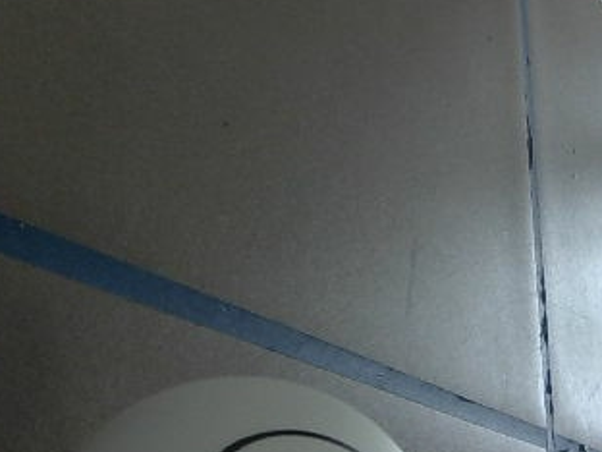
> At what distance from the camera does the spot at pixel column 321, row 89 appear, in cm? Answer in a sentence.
The depth of the spot at pixel column 321, row 89 is 36.2 centimetres.
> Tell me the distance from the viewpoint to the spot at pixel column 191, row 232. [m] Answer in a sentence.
From the viewpoint of this photo, the spot at pixel column 191, row 232 is 0.286 metres away.
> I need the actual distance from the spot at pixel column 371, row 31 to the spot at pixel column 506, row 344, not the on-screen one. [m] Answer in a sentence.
From the spot at pixel column 371, row 31 to the spot at pixel column 506, row 344 it is 0.173 metres.
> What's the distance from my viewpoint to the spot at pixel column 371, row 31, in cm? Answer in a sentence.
Seen from the camera, the spot at pixel column 371, row 31 lies at a depth of 40.4 centimetres.
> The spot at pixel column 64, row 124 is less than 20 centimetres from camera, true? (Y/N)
N
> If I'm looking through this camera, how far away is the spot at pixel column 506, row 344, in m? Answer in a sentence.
Measured from the camera, the spot at pixel column 506, row 344 is 0.451 metres away.
